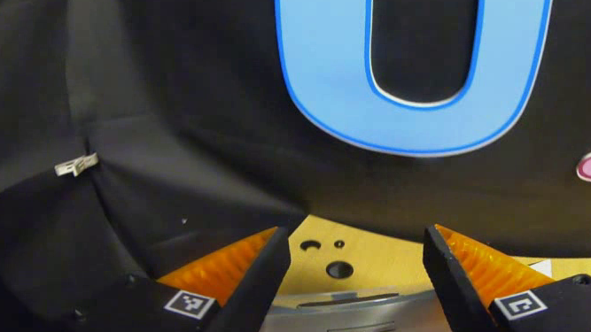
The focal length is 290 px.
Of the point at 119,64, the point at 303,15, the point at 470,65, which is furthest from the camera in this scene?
the point at 119,64

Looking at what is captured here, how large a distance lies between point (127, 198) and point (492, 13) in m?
0.781

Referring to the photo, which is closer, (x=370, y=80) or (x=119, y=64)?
(x=370, y=80)

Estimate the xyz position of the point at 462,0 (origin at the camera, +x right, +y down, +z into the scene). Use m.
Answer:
(0.155, -0.178, 0.192)

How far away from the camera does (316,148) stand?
1.392 ft

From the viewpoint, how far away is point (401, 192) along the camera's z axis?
16.59 inches

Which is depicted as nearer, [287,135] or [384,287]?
[287,135]

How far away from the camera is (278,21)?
0.299 meters

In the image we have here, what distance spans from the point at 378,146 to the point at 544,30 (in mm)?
252

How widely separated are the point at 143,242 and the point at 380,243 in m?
0.594

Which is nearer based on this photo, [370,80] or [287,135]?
[370,80]

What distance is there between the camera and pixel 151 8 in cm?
38.4

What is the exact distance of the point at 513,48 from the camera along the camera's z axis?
19.6cm

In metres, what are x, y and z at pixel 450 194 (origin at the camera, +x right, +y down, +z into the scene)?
(0.226, 0.056, 0.378)

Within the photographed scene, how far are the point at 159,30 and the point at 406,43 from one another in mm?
410

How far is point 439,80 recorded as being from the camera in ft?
0.865

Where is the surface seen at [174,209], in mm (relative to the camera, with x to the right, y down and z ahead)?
(-308, 133, 668)

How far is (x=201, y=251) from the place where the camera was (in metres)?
0.748

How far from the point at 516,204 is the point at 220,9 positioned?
0.546 meters

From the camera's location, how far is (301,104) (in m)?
0.361

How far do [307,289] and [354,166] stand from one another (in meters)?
0.351

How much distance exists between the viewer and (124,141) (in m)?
0.554

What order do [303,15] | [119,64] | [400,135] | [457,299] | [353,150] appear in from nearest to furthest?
[457,299] < [303,15] < [400,135] < [353,150] < [119,64]
